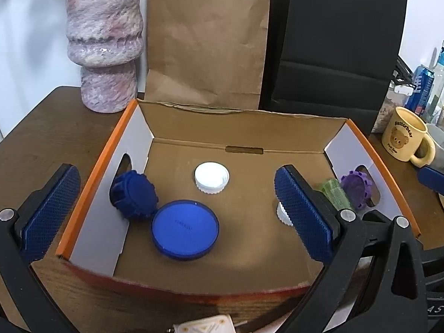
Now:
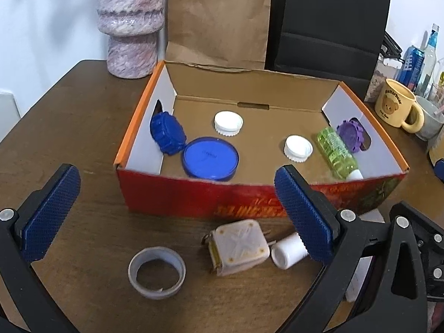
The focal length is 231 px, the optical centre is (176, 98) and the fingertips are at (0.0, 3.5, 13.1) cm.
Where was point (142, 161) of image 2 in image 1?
[96, 241]
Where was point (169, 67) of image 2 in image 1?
[143, 107]
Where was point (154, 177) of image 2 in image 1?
[104, 278]
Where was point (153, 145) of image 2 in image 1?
[114, 215]
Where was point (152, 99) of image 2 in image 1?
[116, 154]
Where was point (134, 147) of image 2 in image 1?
[83, 229]
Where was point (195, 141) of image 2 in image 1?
[167, 205]
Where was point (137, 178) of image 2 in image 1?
[82, 272]
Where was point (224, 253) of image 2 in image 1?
out of view
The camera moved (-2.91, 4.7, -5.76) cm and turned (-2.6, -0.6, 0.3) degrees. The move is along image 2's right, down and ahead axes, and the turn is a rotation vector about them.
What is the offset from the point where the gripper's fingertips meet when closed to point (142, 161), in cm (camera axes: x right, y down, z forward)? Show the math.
Match in image 1: (96, 241)
Lens distortion: too large to triangulate
Estimated depth ≈ 21.5 cm
Right of the camera ≈ -3.3 cm
Down from the camera ≈ 6.1 cm
Offset = (right, down, depth) - fingertips = (-3.3, 6.1, 21.5) - (0.0, 3.5, 13.1) = (-3.3, 2.6, 8.4) cm
Would the fingertips close on that exact spot? no
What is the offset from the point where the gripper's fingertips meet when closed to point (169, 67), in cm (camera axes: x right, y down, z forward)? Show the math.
Match in image 1: (143, 107)
Lens distortion: small
Without the rotation = (143, 107) rotated by (2.6, 0.6, -0.3) degrees = (146, 97)
Parallax in y = 97 - 67 = 30 px
Pixels from centre = 97 - 98 = -1 px
Depth = (focal length × move down - pixels from centre × move ahead) / parallax = (231 × 4.7 - (-1) × (-5.76)) / 30 = (1085.7 - 5.76) / 30 = 1079.94 / 30 = 36.0 cm
Right of the camera ≈ -1.2 cm
Down from the camera ≈ -4.7 cm
Offset = (right, down, depth) - fingertips = (-1.2, -4.7, 36.0) - (0.0, 3.5, 13.1) = (-1.2, -8.2, 22.9) cm
Would the fingertips close on that exact spot? no
